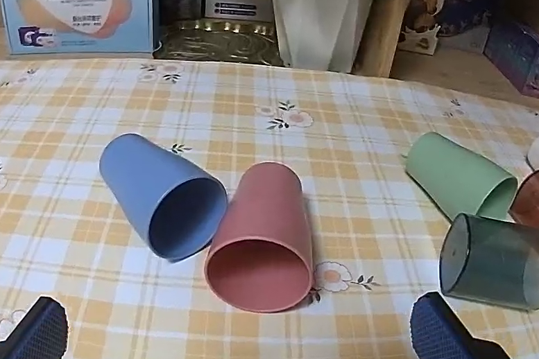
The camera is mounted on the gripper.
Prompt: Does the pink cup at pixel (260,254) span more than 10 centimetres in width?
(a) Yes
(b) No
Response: (b)

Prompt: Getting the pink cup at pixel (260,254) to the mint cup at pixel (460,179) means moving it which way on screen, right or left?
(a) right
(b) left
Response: (a)

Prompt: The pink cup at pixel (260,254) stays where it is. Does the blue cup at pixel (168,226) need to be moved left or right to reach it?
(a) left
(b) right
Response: (b)

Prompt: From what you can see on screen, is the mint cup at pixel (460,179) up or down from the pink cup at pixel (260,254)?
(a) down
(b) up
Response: (b)

